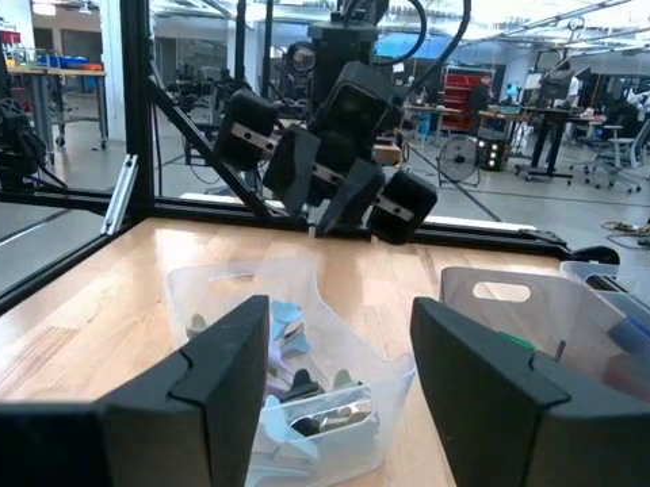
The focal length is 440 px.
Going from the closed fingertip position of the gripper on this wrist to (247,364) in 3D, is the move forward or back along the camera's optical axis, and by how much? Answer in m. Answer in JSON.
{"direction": "back", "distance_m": 0.029}

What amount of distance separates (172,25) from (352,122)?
4.29m

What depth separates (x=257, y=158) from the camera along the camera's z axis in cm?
37.1

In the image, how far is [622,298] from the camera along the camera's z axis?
1.769ft

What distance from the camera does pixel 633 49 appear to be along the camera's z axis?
4593 millimetres

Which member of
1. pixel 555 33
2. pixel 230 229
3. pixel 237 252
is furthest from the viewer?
pixel 555 33

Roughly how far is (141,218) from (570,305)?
2.156ft

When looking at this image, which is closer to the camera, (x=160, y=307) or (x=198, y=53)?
(x=160, y=307)

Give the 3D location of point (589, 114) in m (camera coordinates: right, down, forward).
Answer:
(2.741, -1.342, 4.670)

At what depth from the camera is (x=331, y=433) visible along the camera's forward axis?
27.6 cm

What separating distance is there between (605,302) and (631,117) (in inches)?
207.45

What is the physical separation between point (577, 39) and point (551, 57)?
0.893ft

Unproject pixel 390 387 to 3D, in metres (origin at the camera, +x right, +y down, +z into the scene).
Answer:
(0.042, 0.092, 0.283)

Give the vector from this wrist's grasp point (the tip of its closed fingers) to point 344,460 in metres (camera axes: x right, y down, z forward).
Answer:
(0.008, 0.127, 0.186)

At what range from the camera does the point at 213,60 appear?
401.4 centimetres

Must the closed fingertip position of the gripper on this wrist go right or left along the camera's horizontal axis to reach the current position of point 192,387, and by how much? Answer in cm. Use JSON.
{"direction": "left", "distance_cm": 2.4}

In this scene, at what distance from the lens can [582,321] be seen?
0.42 metres

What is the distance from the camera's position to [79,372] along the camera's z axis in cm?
36.2

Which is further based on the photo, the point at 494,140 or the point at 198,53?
the point at 494,140

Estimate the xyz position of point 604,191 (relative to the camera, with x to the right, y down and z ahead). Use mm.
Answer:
(2882, -538, 4656)

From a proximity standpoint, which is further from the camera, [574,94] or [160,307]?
[574,94]

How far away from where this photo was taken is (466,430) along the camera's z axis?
7.9 cm

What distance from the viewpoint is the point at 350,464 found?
0.30m

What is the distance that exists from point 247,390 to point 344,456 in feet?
0.81

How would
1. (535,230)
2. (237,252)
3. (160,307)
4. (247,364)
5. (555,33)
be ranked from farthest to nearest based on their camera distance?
(555,33)
(535,230)
(237,252)
(160,307)
(247,364)

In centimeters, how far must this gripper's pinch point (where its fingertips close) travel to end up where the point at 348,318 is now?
39.4

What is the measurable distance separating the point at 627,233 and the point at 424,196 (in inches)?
154.97
